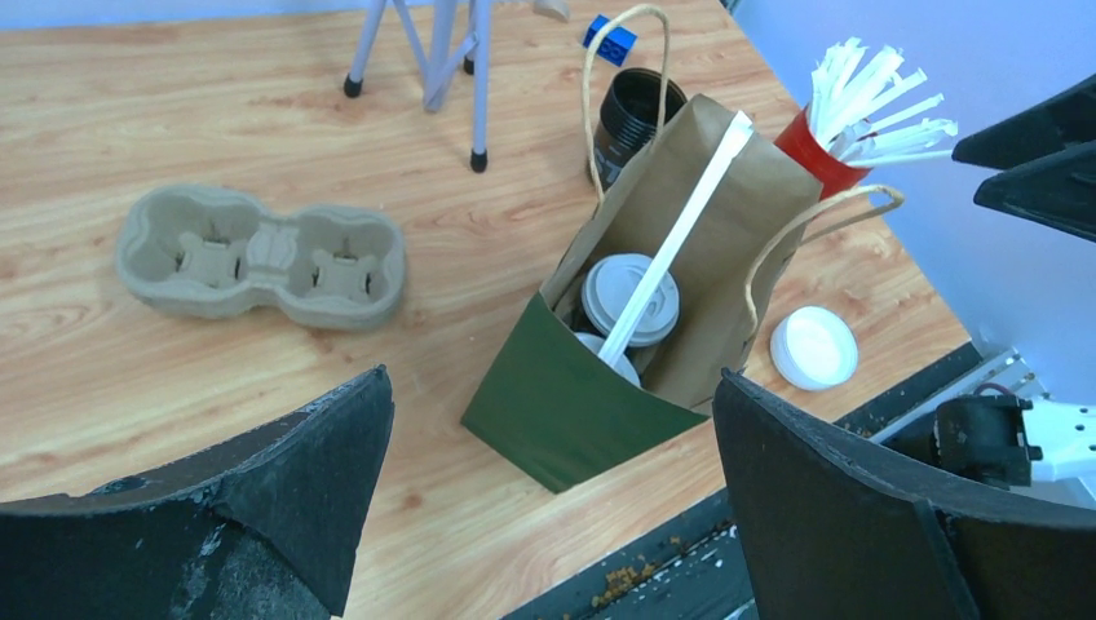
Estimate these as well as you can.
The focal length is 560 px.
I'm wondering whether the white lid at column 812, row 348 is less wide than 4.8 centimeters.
Nope
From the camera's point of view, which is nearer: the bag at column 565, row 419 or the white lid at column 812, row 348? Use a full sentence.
From the camera's viewpoint, the closer of the bag at column 565, row 419 and the white lid at column 812, row 348 is the bag.
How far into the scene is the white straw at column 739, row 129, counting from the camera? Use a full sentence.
From where the picture was taken, the white straw at column 739, row 129 is about 39.2 centimeters away.
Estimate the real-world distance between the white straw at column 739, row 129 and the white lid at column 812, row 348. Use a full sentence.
Going straight from the white straw at column 739, row 129 to the white lid at column 812, row 348 covers 33.1 centimeters.
